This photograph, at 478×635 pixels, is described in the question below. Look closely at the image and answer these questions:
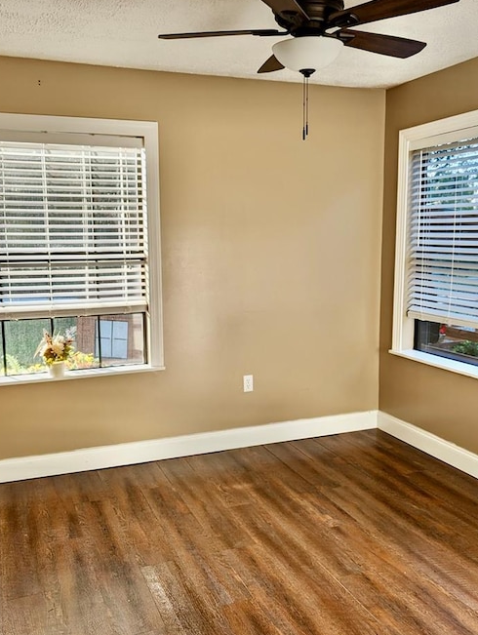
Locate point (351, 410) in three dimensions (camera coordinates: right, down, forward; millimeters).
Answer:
(851, 699, 4371)

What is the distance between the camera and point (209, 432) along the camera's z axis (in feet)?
13.0

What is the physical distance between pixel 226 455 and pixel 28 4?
2.84 meters

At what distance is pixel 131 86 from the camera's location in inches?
138

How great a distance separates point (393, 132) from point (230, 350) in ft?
6.37

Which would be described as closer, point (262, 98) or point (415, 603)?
point (415, 603)

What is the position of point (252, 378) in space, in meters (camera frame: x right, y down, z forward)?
(0.09, 0.43, 4.02)

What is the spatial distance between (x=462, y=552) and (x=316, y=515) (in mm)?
739

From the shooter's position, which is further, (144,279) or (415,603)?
(144,279)

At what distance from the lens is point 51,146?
337 cm

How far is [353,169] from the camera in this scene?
414 centimetres

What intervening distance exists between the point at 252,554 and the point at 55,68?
286 cm

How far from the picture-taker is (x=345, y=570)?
2.61m

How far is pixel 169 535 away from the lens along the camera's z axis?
291 cm

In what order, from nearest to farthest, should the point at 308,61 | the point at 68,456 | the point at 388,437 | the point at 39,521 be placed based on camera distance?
the point at 308,61 → the point at 39,521 → the point at 68,456 → the point at 388,437

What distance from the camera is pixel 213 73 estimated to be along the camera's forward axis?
361cm

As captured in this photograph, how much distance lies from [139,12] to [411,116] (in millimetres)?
2101

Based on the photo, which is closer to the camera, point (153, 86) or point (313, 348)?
point (153, 86)

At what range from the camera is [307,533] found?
2.93 meters

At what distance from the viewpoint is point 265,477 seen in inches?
141

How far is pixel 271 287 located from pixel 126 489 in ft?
5.33

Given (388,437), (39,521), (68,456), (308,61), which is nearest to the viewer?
(308,61)

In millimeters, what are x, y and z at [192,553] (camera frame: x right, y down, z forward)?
(-220, 1117, 2748)
